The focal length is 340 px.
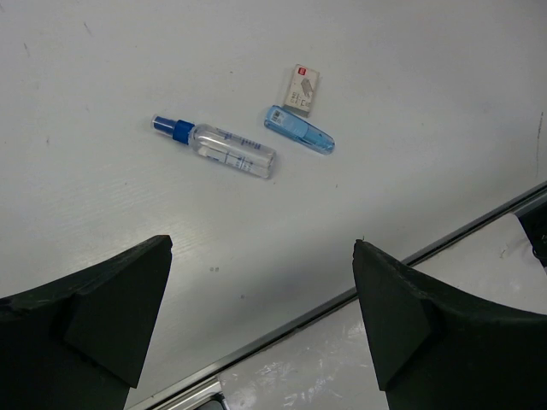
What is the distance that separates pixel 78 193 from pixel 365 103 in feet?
1.10

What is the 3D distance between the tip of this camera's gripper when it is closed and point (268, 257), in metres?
0.21

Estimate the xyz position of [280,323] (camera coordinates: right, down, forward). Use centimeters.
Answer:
(0.7, 11.9, 34.7)

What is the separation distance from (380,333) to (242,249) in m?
0.25

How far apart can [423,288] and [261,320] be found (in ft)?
0.91

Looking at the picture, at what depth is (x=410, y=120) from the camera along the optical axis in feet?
1.37

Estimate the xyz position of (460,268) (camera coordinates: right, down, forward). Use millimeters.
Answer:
(220, 71, 392)

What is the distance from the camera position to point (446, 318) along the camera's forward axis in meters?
0.07

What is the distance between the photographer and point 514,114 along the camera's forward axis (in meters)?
0.45

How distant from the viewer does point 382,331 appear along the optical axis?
10.7 cm

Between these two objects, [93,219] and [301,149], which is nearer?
[93,219]

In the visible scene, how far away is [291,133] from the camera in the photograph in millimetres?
373

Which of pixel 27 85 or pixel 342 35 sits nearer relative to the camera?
pixel 27 85

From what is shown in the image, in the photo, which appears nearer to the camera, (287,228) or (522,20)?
(287,228)

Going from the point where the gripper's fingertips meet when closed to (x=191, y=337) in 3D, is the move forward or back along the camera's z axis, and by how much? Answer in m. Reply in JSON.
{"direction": "forward", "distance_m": 0.179}

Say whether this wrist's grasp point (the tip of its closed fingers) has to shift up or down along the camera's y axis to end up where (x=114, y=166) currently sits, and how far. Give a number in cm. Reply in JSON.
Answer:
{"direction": "up", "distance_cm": 5.9}

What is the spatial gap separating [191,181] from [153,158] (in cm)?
4.6

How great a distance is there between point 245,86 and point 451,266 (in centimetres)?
31.7

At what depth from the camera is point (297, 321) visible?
0.35 m

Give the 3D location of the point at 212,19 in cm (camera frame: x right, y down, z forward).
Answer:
(-7.1, -22.0, 38.8)

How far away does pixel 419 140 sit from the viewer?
415 mm

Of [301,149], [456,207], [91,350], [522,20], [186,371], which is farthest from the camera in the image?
[522,20]

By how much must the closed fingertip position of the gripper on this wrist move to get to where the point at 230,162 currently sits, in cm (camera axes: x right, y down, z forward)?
(-3.9, -6.4, 20.1)

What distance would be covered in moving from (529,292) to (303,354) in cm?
29.2

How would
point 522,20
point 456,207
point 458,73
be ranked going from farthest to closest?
point 522,20 > point 458,73 > point 456,207

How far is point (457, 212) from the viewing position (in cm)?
40.9

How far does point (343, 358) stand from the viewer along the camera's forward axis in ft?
1.14
